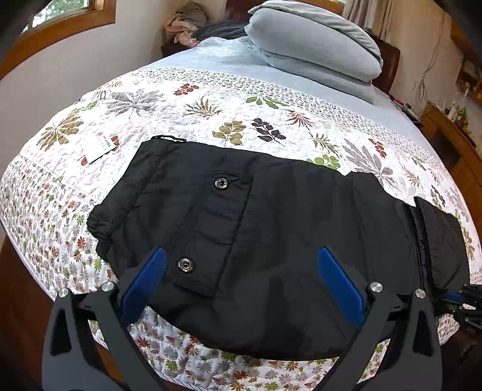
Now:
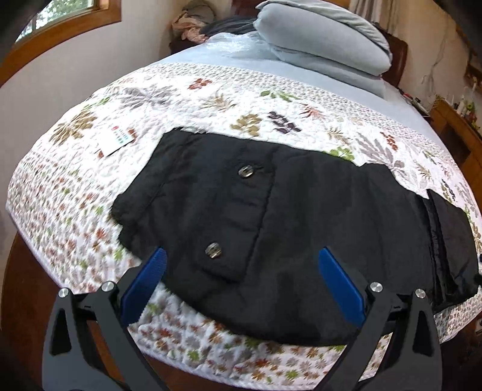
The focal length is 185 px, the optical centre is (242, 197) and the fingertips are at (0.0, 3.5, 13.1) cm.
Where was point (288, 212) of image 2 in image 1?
[264, 225]
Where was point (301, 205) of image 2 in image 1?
[279, 218]
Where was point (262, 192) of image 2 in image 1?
[238, 204]
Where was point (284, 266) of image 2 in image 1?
[260, 279]
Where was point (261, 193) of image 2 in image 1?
[237, 205]
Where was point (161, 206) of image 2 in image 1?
[137, 217]
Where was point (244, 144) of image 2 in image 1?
[223, 153]
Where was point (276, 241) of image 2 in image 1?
[251, 253]
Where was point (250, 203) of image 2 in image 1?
[225, 216]
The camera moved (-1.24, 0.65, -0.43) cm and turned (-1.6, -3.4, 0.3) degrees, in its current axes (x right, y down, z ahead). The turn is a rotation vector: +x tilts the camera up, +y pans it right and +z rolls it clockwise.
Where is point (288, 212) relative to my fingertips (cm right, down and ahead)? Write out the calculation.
Same point in image 1: (264, 225)
Lens distortion: small
Without the rotation = (264, 225) rotated by (1.6, 3.4, -0.3) degrees = (275, 220)
Parallax in x = 275 − 288 = -13 px
Pixels from centre = 275 − 242 = 33 px
Depth = (focal length × move right − pixels from centre × move ahead) / parallax = (185 × (-1.24) − 33 × (-0.43)) / (-13) = (-229.4 − (-14.19)) / (-13) = -215.21 / (-13) = 16.6 cm
Right of the camera ≈ 4.3 cm
Down from the camera ≈ 1.4 cm
From the fingertips = (right, down, depth) − fingertips = (4.3, 1.4, 16.6) − (0.0, 3.5, 13.1) = (4.3, -2.1, 3.5) cm
Between the fingers? no
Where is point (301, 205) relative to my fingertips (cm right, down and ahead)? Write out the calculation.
Same point in image 1: (279, 218)
Lens distortion: too large to triangulate
Depth ≈ 17.7 cm
Right of the camera ≈ 5.9 cm
Down from the camera ≈ 0.9 cm
From the fingertips = (right, down, depth) − fingertips = (5.9, 0.9, 17.7) − (0.0, 3.5, 13.1) = (5.9, -2.6, 4.6) cm
Between the fingers? no
